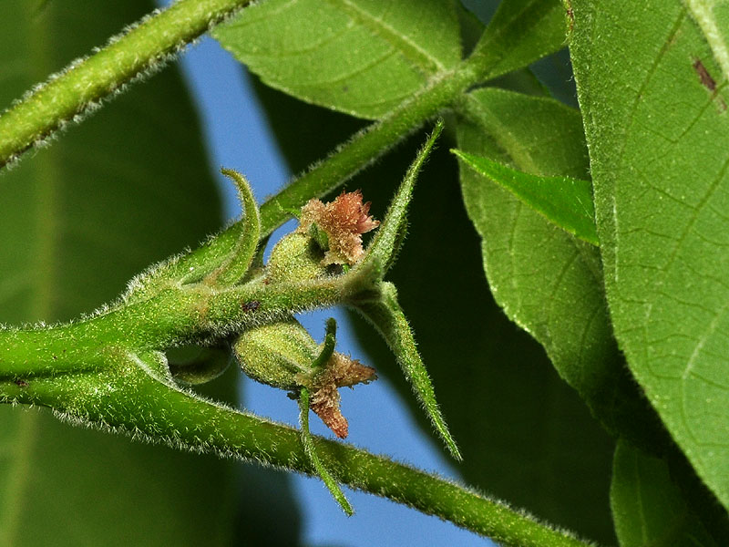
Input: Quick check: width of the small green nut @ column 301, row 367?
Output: 0.8 centimetres
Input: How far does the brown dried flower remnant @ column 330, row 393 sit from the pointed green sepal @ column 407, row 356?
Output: 1.5 centimetres
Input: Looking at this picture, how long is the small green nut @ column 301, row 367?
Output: 1.5 centimetres
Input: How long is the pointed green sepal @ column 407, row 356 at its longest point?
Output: 1.9 centimetres
